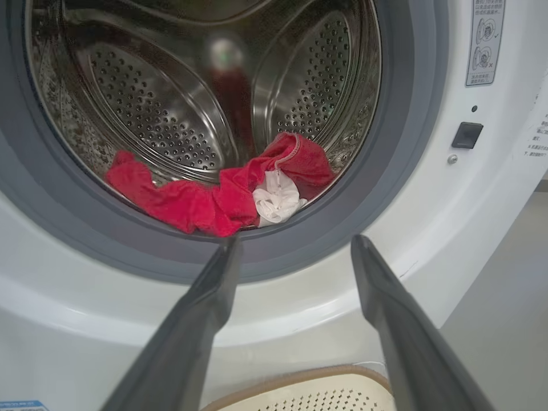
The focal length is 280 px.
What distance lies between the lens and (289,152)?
0.939 feet

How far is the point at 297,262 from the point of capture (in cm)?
26.9

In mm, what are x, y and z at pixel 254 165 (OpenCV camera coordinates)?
(-20, -42, 299)

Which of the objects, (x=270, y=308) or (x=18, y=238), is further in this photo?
(x=270, y=308)

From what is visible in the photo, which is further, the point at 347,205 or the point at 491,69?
the point at 347,205

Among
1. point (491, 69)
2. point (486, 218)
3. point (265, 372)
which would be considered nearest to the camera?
point (491, 69)

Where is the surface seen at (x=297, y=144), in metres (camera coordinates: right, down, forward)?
(0.025, -0.063, 0.287)

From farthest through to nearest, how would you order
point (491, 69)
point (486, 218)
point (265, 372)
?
point (265, 372)
point (486, 218)
point (491, 69)

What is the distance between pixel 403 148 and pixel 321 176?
0.107 m

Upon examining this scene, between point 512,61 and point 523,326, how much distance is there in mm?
676

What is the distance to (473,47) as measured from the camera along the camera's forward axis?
17.0cm

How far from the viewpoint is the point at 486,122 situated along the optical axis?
203mm

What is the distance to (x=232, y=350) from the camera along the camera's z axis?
12.30 inches

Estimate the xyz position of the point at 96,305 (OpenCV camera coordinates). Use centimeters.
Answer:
(-15.7, 8.9, 26.0)

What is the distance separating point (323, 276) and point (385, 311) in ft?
0.725

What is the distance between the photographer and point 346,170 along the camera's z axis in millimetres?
274

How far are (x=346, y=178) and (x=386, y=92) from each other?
0.279 ft

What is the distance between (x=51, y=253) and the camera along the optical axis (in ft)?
0.730

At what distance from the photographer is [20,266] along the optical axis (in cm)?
22.4

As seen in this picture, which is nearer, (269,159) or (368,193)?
(368,193)

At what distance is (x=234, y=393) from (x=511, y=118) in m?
0.393

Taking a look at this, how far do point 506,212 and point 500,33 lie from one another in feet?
0.528

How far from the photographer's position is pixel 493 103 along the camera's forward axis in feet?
0.639
